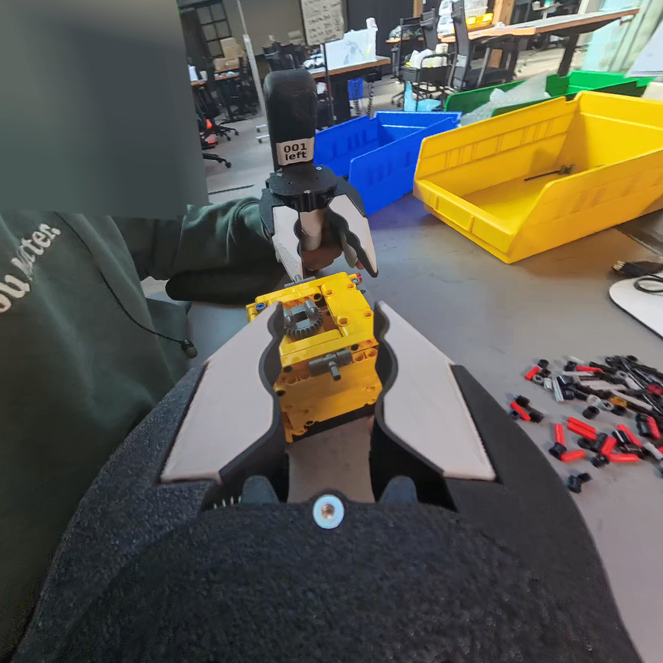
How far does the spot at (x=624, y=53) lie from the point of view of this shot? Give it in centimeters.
Approximately 360.0 cm.

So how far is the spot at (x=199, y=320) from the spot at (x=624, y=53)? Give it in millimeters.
Best guess: 6252 mm.

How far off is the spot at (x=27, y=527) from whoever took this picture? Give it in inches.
It's 6.3 in away.

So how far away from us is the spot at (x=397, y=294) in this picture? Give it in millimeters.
Roughly 342 mm.

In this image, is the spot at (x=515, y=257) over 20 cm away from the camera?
yes

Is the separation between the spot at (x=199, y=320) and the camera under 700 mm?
yes

